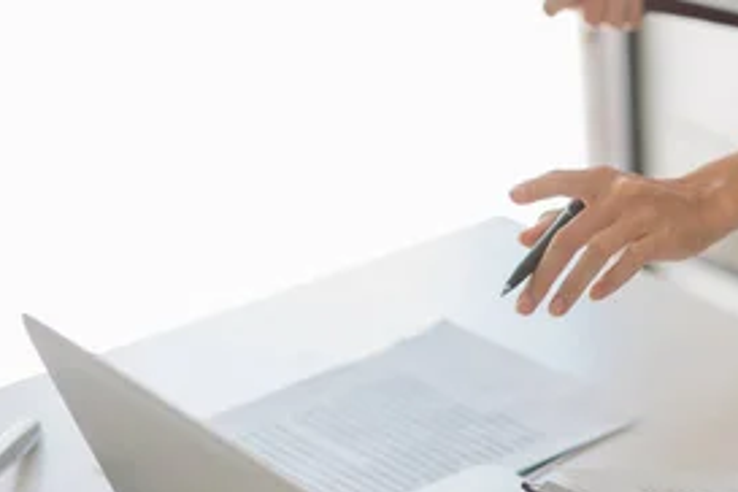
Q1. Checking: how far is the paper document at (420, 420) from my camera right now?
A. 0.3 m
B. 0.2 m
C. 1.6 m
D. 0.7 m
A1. C

